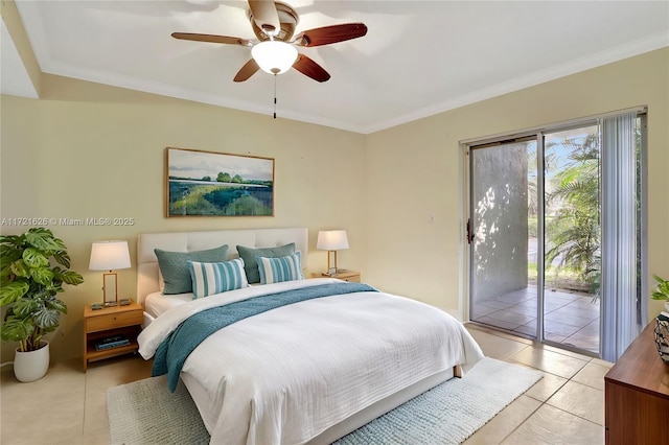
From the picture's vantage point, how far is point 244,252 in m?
3.60

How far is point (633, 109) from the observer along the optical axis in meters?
2.68

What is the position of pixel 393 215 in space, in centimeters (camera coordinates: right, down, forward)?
(82, -9, 470)

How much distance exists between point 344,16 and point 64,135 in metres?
2.62

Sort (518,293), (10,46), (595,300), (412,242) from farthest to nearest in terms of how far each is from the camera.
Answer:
(412,242) → (518,293) → (595,300) → (10,46)

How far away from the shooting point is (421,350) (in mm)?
2197

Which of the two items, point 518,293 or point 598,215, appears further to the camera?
point 518,293

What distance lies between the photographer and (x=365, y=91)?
3.59 m

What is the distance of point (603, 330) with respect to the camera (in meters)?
2.89

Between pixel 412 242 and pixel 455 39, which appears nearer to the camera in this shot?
pixel 455 39

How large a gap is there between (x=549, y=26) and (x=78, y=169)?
397cm

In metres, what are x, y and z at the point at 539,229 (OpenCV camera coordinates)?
(2.03, 0.07, 3.36)

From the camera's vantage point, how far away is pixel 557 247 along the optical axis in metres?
3.29

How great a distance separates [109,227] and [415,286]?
349 centimetres

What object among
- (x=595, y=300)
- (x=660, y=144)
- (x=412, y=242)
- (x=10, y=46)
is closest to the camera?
(x=10, y=46)

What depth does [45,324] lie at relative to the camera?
100 inches

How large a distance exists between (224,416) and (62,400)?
1.67 metres

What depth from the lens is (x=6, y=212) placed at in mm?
2775

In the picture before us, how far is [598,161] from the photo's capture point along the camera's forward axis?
9.77 ft

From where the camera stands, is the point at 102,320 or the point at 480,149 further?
the point at 480,149

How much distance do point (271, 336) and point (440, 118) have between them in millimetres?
3287

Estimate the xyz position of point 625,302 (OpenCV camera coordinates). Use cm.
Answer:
(238, 65, 277)

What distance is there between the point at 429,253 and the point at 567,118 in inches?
78.6
